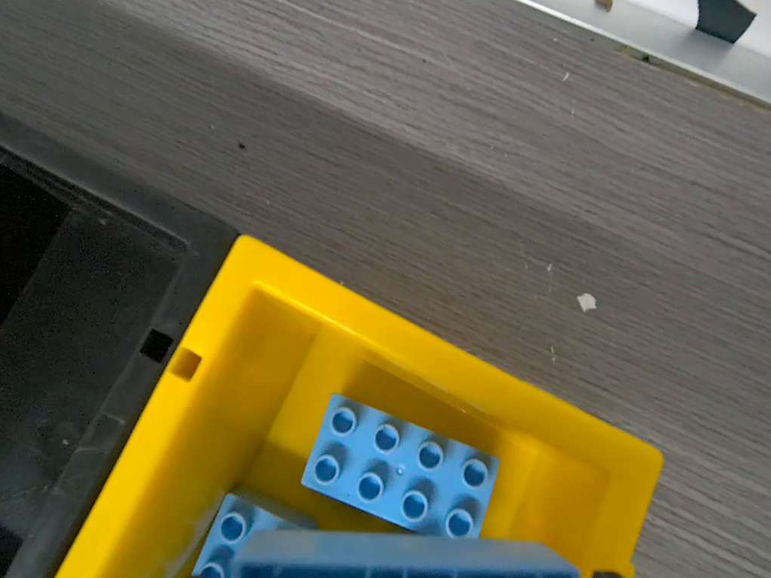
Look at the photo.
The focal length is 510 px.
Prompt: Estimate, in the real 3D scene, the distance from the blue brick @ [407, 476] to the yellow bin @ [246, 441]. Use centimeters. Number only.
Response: 5.7

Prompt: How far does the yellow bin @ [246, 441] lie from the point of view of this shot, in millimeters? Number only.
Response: 177

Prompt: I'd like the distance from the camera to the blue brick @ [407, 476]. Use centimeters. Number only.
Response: 17.5

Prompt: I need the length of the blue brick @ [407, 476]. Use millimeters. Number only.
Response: 62

